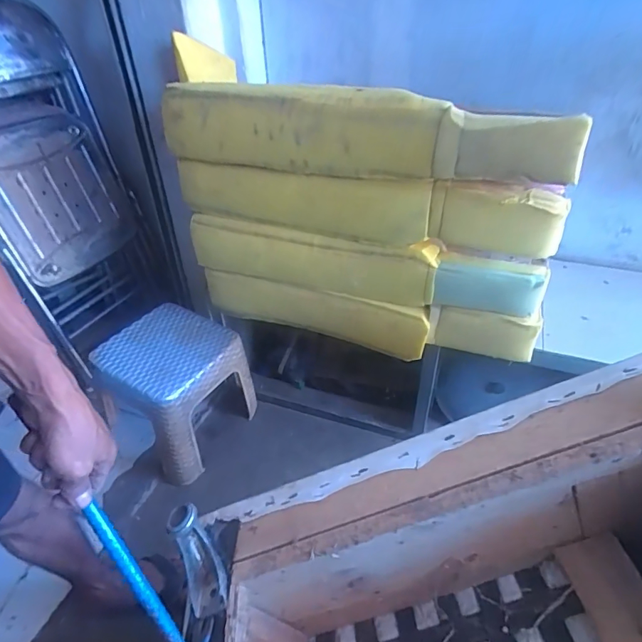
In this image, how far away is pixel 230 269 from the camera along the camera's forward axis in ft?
3.163

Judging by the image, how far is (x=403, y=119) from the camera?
2.167 ft

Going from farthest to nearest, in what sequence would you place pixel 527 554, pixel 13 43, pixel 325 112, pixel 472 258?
pixel 13 43 > pixel 472 258 > pixel 325 112 > pixel 527 554

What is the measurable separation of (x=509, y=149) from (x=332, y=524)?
57.8 centimetres

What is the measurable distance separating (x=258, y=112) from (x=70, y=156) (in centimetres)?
67.7

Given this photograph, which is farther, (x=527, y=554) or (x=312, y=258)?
(x=312, y=258)

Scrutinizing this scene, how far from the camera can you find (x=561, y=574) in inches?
22.91

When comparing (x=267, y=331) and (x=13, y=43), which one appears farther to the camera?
(x=267, y=331)

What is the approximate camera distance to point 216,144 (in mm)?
777

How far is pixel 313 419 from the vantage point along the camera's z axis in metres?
1.240

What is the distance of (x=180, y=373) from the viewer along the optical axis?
1.008 meters

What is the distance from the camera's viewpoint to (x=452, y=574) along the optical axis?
1.949 ft

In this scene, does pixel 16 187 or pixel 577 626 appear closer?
pixel 577 626

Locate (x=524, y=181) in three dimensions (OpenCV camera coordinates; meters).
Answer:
(0.310, -0.212, 0.660)

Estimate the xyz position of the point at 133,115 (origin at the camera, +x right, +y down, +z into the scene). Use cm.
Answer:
(-44.8, -49.1, 103.4)

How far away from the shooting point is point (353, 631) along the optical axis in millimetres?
665

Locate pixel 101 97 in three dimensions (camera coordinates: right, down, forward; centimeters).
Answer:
(-54.2, -55.1, 106.8)

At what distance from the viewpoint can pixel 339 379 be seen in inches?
48.85

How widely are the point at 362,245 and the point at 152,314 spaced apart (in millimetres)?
626

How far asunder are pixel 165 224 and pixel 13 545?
83.7 centimetres

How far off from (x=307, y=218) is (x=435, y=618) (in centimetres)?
68.3

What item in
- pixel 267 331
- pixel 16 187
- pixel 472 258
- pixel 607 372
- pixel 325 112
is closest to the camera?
pixel 607 372

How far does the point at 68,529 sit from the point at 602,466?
76.8 centimetres
